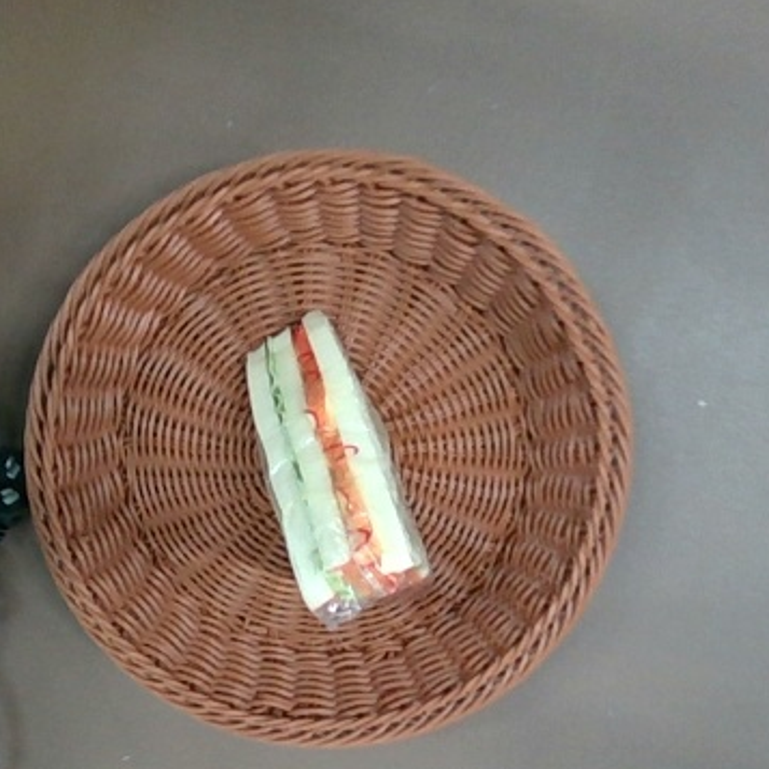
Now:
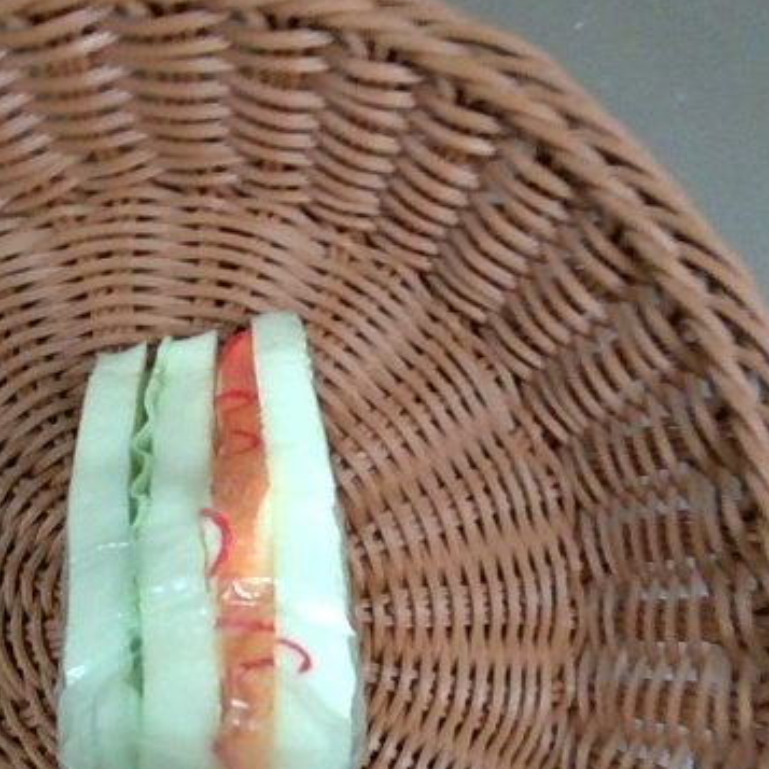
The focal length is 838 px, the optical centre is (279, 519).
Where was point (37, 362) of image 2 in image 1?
[227, 357]
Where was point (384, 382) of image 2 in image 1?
[388, 311]
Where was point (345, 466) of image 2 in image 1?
[382, 356]
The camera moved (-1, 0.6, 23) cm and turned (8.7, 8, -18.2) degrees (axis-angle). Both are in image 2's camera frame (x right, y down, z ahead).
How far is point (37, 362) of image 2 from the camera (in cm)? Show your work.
In image 1: (227, 357)
Lens distortion: small
With the camera's turn undone = (227, 357) rotated by (-8.7, -8, 18.2) degrees = (145, 456)
Shift in x = 145 - 37 = 108 px
Pixels from centre = 145 - 279 = -134 px
Depth = (focal length * move right - pixels from centre * move ahead) / shift = (838 * (-1) - (-134) * 23) / 108 = (-838 - (-3082)) / 108 = 2244 / 108 = 20.8 cm
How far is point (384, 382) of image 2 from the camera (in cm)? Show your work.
In image 1: (388, 311)
Lens distortion: small
With the camera's turn undone = (388, 311) rotated by (-8.7, -8, 18.2) degrees = (309, 466)
Shift in y = 466 - 382 = 84 px
Pixels from centre = 466 - 519 = -53 px
Depth = (focal length * move down - pixels from centre * move ahead) / shift = (838 * 0.6 - (-53) * 23) / 84 = (502.8 - (-1219)) / 84 = 1721.8 / 84 = 20.5 cm
